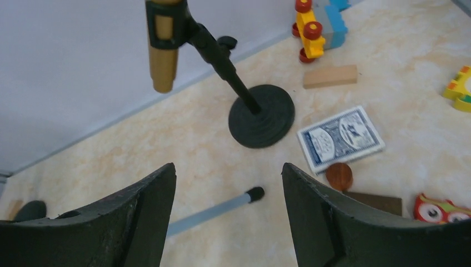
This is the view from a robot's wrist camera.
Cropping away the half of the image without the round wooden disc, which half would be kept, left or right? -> right
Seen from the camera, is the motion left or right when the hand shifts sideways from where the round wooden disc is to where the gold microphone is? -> left
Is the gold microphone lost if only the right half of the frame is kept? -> yes
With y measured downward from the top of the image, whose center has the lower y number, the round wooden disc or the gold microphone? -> the gold microphone
